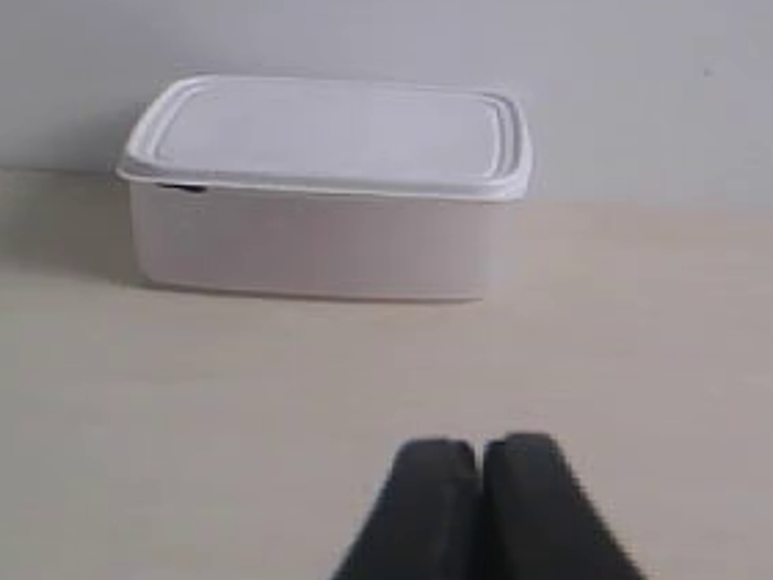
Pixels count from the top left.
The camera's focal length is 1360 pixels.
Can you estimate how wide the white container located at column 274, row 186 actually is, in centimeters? 18 cm
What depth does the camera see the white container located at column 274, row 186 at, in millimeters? 602 mm
